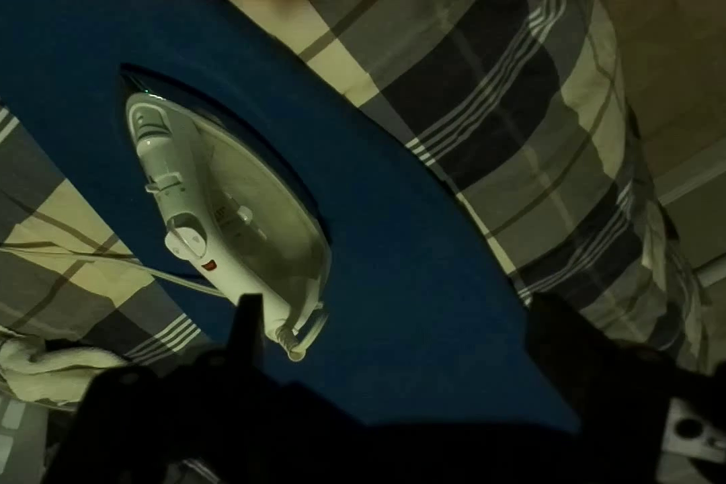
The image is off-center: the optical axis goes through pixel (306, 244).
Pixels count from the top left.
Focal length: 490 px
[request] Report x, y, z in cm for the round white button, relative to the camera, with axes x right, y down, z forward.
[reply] [-8.6, -0.1, 35.8]
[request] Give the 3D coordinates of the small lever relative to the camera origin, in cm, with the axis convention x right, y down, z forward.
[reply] [-10.5, -4.6, 36.7]
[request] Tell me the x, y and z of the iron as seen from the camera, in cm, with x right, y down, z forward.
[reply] [-2.8, -0.3, 46.0]
